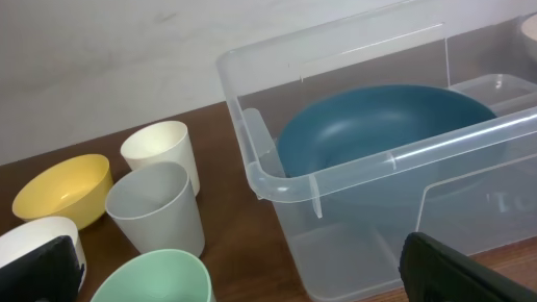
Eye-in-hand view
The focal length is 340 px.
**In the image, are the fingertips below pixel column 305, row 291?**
No.

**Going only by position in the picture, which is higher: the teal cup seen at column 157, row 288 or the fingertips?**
The fingertips are higher in the picture.

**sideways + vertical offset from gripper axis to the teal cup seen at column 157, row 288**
Move 0.059m left and 0.127m down.

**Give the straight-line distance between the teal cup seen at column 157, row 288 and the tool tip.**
Around 0.167m, I'd say.

